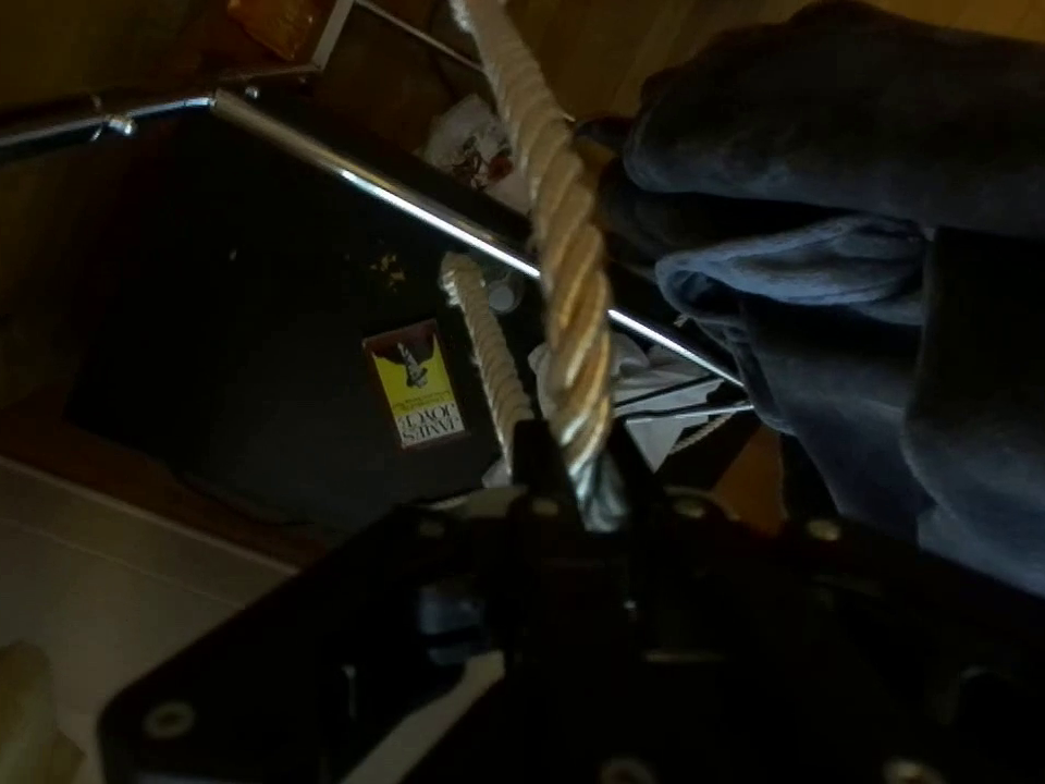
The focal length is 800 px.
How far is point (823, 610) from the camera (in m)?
0.097
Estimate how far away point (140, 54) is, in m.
1.077
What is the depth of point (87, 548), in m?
1.487
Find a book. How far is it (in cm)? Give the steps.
Position in the image: (416, 386)
Edge pixels: (398, 329), (432, 443)
Apparent span = sqrt((432 - 398)**2 + (443 - 329)**2) = 119 px
Real span ~ 18.1 cm
Distance from the camera = focal length * real span / apparent span = 800 * 18.1 / 119 = 121.7 cm
